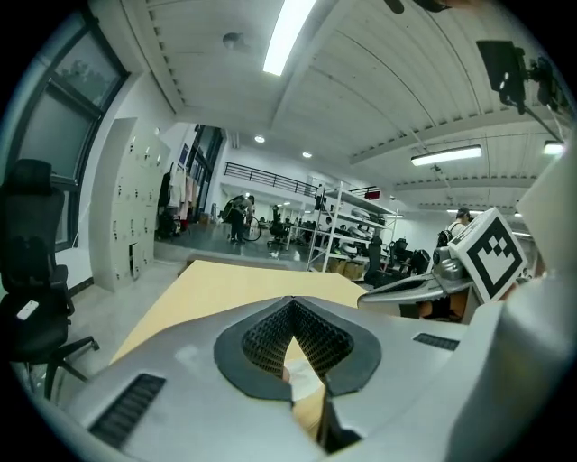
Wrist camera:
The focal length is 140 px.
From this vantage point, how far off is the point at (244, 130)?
208 cm
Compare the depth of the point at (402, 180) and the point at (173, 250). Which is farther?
the point at (402, 180)
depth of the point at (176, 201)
211 cm
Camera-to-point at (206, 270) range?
59 cm
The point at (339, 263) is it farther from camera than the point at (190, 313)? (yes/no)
yes
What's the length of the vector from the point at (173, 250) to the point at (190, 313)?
246 cm
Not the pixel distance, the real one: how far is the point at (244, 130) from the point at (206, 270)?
255 cm
